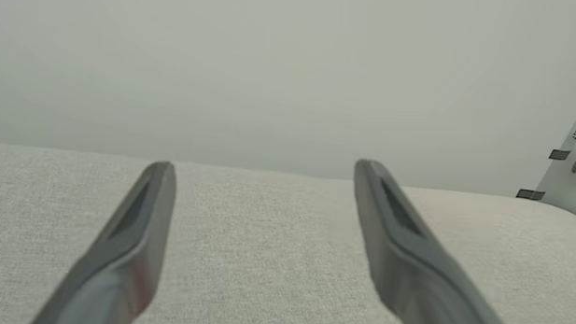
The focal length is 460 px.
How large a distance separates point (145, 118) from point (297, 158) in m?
0.264

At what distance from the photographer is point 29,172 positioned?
38.9 cm

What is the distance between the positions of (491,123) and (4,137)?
0.816m

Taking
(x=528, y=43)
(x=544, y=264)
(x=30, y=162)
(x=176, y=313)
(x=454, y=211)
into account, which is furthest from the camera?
(x=528, y=43)

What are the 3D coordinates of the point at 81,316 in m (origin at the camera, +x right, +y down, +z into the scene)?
(-0.031, 0.023, 0.066)

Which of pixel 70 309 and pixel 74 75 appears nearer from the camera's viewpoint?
pixel 70 309

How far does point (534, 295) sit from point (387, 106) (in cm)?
40.2

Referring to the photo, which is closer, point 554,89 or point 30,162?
point 30,162

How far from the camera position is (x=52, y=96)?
0.646 meters

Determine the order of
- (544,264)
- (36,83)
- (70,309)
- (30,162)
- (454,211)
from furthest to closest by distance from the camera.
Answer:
1. (36,83)
2. (454,211)
3. (544,264)
4. (30,162)
5. (70,309)

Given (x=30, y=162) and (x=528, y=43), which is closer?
(x=30, y=162)

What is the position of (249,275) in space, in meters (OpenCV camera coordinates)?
(-0.029, 0.086, 0.346)

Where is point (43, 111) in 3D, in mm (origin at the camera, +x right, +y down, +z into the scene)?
(-369, -76, 654)

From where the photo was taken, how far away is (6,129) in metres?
0.654

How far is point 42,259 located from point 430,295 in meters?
0.298

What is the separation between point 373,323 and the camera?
34.1 cm

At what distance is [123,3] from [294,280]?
46.1 cm

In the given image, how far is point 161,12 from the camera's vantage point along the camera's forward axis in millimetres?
623

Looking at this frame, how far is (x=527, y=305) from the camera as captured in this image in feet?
1.394

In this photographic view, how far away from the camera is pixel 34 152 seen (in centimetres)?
43.1

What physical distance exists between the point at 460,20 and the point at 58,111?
25.11 inches

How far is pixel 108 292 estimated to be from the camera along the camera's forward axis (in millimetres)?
71

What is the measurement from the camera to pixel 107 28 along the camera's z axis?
0.617 m
